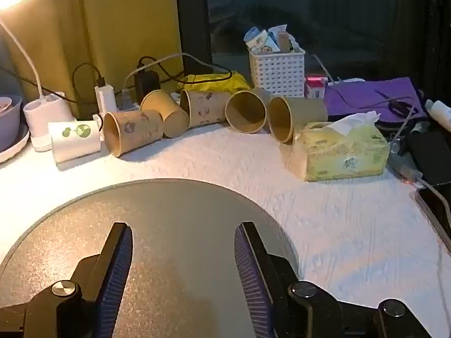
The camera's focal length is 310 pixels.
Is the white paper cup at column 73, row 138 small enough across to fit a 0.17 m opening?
Yes
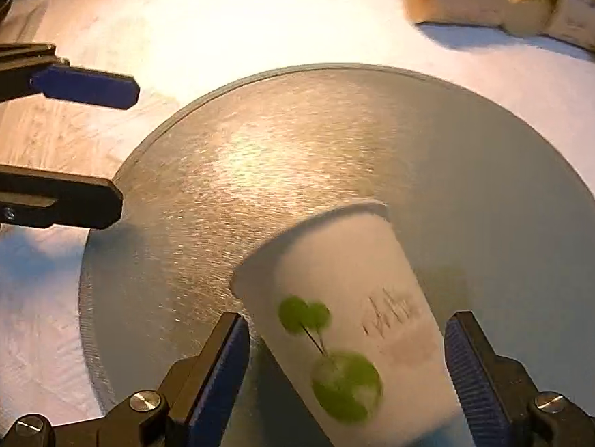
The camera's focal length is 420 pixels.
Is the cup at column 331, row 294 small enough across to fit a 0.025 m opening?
No
